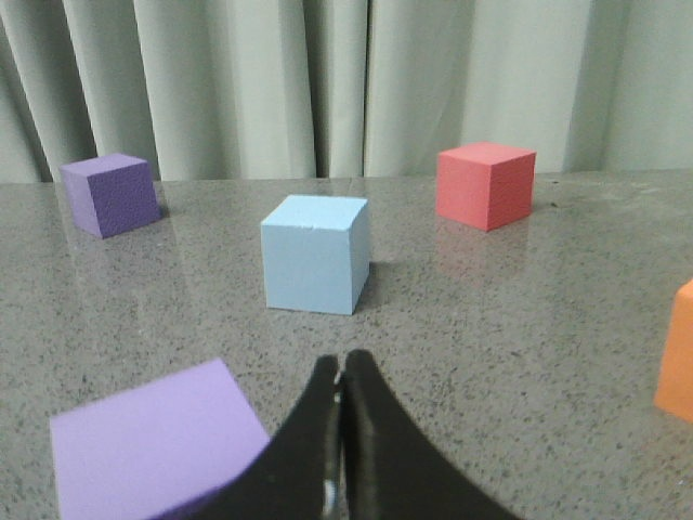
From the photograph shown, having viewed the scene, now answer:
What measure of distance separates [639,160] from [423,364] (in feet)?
1.574

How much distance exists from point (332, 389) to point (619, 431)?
0.207 m

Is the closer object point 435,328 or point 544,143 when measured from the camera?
point 435,328

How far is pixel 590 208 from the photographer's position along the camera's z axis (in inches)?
19.89

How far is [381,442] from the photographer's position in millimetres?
78

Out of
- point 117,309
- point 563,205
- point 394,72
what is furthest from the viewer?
point 394,72

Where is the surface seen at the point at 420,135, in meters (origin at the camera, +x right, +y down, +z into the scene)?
(0.092, -0.133, 0.634)

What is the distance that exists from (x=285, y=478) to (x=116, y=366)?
27.5 cm

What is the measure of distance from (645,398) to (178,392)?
0.222 meters

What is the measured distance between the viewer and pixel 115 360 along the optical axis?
1.041 ft

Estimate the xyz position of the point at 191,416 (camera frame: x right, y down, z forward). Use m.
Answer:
(-0.051, 0.057, 0.179)

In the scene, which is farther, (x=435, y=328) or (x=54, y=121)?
(x=54, y=121)

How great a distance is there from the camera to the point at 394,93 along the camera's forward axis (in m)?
0.597

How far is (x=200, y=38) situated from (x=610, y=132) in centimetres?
49.1

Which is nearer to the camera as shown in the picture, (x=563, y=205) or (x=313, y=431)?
(x=313, y=431)

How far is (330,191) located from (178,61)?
0.772 feet

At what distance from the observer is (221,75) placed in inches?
25.12

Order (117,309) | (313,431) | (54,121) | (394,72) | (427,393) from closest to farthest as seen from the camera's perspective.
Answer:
(313,431) < (427,393) < (117,309) < (394,72) < (54,121)

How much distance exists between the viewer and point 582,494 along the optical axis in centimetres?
21.7

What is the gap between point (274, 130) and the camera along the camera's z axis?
635 millimetres

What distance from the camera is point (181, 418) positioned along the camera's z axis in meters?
0.179

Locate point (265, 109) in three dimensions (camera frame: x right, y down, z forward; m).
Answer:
(-0.091, -0.162, 0.628)

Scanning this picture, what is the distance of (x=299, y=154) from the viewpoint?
0.639 meters
